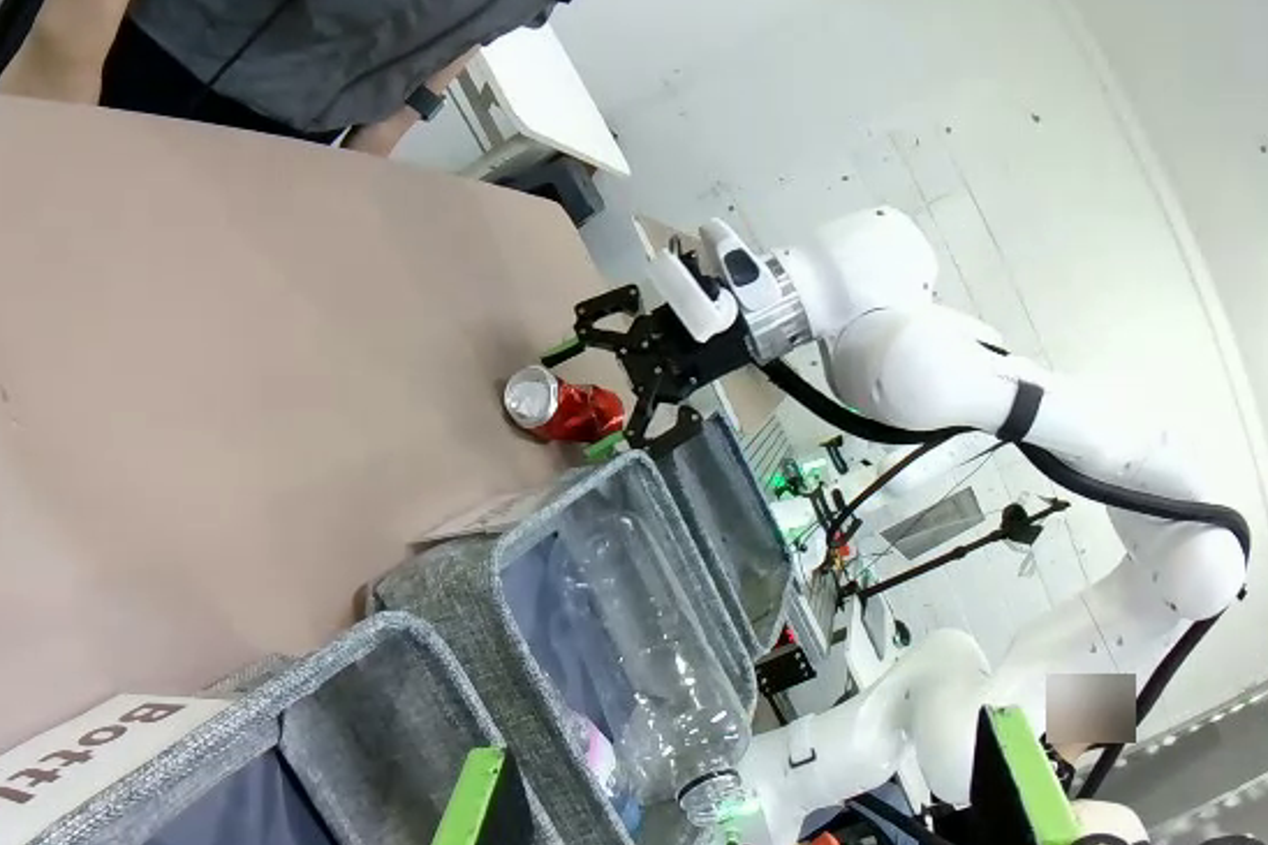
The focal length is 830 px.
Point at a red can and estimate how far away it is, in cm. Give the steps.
Location: (558, 410)
Edge pixels: (553, 439), (572, 384)
Span in the image = sqrt((572 - 553)^2 + (439 - 384)^2) = 58 px
True span ≈ 4.8 cm
Depth = focal length * true span / span in the image = 830 * 4.8 / 58 = 68.7 cm
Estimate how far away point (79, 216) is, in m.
0.32
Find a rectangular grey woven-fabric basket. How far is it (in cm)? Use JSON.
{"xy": [373, 718], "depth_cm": 34.5}
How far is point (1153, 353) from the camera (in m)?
2.96
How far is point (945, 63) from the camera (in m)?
3.17
